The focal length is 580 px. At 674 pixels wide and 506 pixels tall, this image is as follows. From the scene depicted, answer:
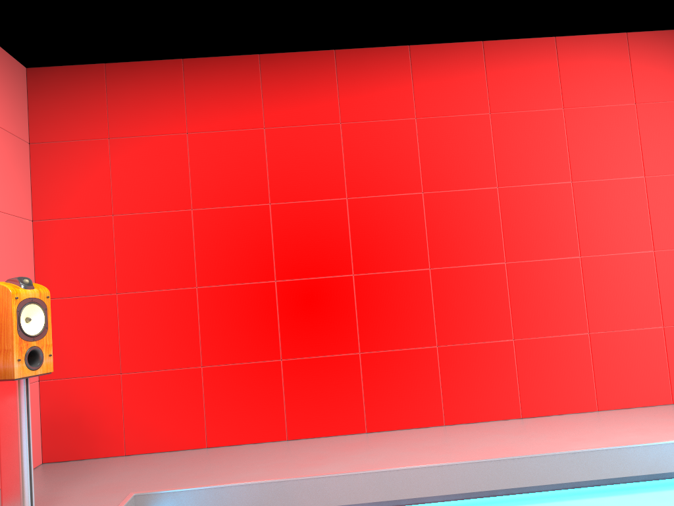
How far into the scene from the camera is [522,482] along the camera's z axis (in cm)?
291

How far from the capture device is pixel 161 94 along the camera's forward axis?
3.79 m

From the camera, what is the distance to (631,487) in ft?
10.0

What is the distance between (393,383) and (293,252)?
3.43 ft

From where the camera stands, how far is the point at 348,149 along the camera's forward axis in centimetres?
382

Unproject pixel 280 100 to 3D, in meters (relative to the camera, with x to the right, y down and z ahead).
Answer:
(-0.37, -1.00, 3.83)

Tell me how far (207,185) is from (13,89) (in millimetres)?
1287

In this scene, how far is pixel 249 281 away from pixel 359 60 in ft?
5.33

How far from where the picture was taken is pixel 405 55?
3892 millimetres

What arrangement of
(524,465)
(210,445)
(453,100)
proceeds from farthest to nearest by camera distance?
(453,100), (210,445), (524,465)

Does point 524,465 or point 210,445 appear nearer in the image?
point 524,465

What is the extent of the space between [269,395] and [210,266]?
35.3 inches

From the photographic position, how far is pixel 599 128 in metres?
3.91

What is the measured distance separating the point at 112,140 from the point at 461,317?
2522mm

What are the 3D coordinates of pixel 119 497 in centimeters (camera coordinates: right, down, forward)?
(-104, 117, 279)

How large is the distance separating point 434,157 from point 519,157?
0.57m

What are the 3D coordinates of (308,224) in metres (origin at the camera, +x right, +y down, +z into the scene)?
(-0.18, -0.18, 3.77)

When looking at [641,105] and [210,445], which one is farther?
[641,105]

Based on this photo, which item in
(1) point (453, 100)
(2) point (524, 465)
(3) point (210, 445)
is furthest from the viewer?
(1) point (453, 100)

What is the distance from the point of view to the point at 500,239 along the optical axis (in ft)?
12.5

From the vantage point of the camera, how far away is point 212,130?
3.79 metres

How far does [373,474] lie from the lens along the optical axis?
113 inches

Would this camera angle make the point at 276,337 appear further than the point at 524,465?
Yes
